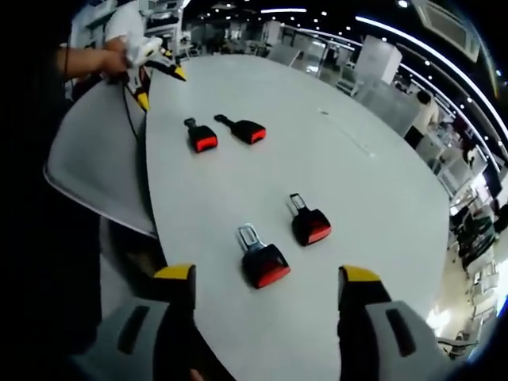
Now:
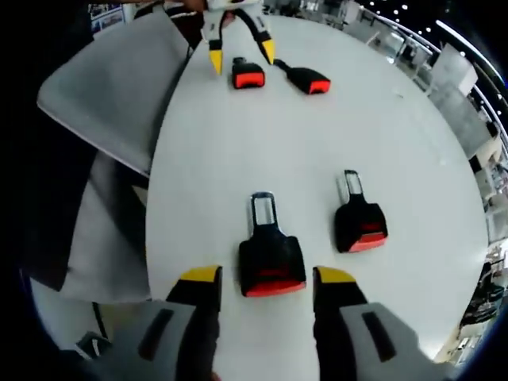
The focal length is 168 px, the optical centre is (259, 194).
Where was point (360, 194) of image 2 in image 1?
[304, 206]
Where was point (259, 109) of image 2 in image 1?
[220, 167]
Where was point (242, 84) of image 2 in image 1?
[202, 148]
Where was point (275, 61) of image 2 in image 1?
[217, 117]
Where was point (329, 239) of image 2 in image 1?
[292, 240]
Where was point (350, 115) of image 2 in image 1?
[285, 151]
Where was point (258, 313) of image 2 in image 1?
[268, 299]
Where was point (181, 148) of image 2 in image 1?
[174, 208]
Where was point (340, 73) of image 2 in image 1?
[271, 113]
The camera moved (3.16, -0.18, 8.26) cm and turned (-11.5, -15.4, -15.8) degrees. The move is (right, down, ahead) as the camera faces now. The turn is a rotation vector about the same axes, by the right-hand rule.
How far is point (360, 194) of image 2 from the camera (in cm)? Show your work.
Match in image 1: (304, 206)
Lens distortion: too large to triangulate
Estimated depth ≈ 15.5 cm
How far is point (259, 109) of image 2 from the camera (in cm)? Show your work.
Match in image 1: (220, 167)
Lens distortion: too large to triangulate
Estimated depth ≈ 20.9 cm
